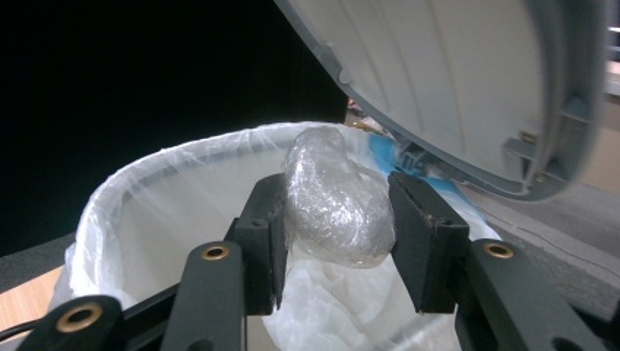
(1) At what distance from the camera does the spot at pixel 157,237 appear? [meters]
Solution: Approximately 0.220 meters.
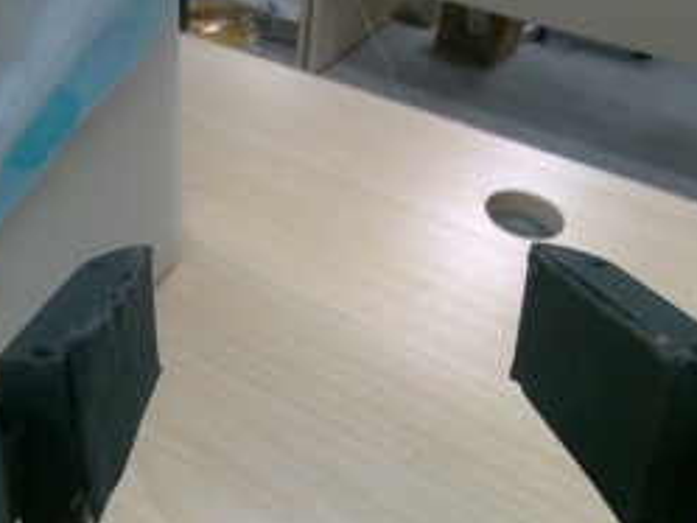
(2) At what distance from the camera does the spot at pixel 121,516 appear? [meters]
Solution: Approximately 0.229 meters.
